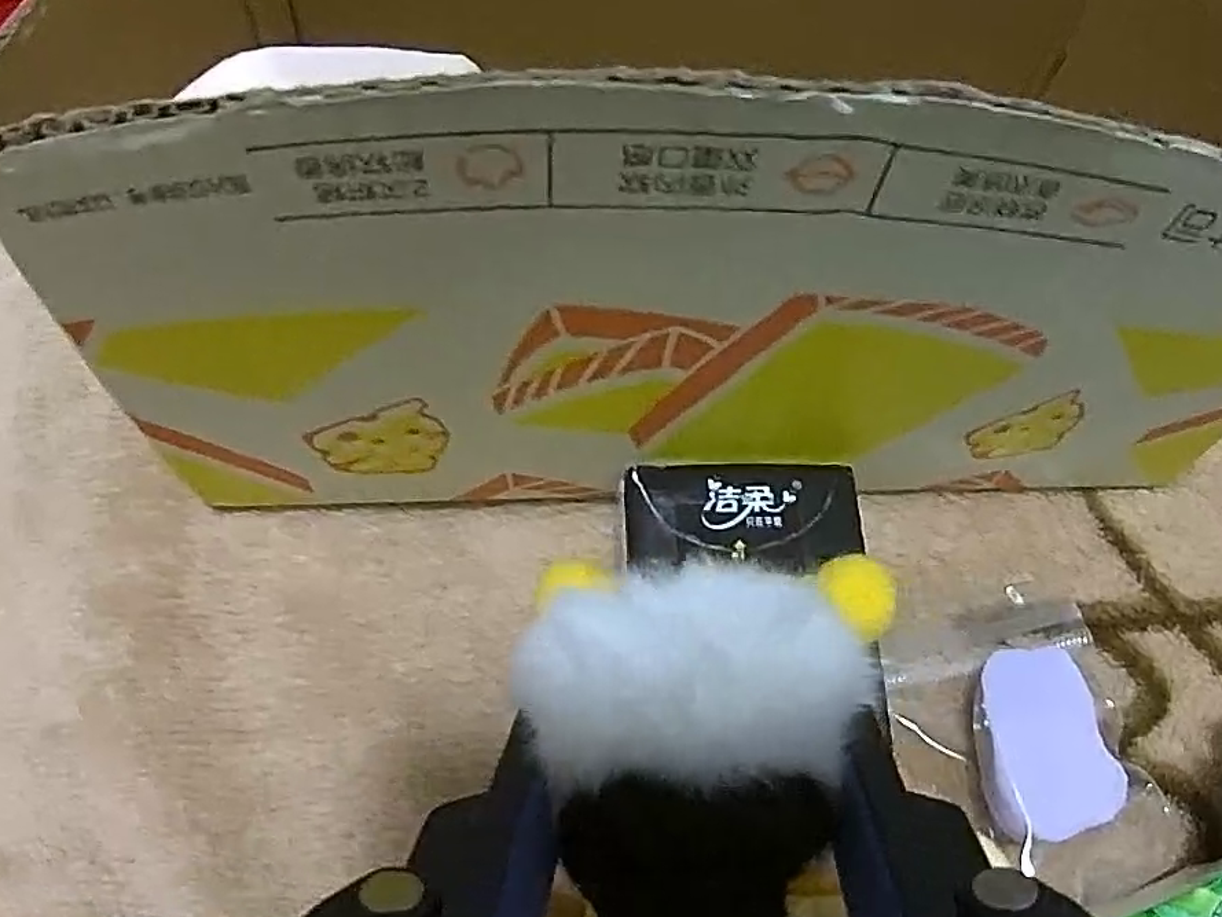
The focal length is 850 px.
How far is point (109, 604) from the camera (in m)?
0.153
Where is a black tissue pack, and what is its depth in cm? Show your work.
Pixel: (737, 510)
Endpoints: (623, 518), (860, 520)
Size in the image = √((860 − 623)² + (520 − 518)²) = 237 px
Real size ≈ 4.6 cm
Distance = focal length × real size / size in the image = 850 × 4.6 / 237 = 16.5 cm
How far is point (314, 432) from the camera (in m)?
0.142
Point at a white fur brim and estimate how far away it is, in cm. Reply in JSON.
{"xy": [693, 689], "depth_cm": 10.8}
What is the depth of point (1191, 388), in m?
0.154
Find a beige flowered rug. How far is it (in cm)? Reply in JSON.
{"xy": [19, 469], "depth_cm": 16.2}
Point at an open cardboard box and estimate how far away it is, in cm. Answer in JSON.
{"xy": [708, 275], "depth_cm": 11.4}
